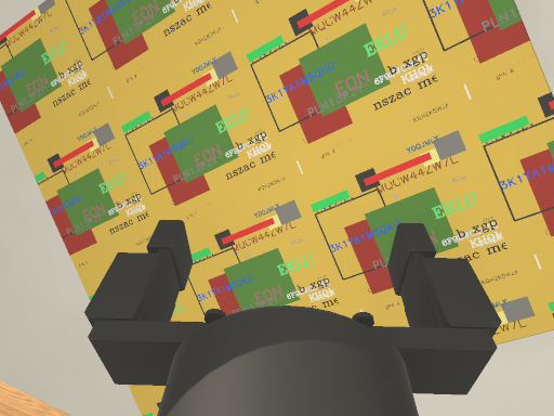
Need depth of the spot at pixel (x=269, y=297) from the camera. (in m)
Around 0.167 m.
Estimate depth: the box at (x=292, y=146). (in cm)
It's about 15.5 cm away.
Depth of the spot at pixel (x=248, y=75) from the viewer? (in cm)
Close to 15.6 cm.
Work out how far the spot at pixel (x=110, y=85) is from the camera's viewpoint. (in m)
Close to 0.173 m.
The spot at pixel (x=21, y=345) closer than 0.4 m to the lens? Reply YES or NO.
YES
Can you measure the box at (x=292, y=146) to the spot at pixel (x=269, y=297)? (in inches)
About 2.8 in, straight-line.
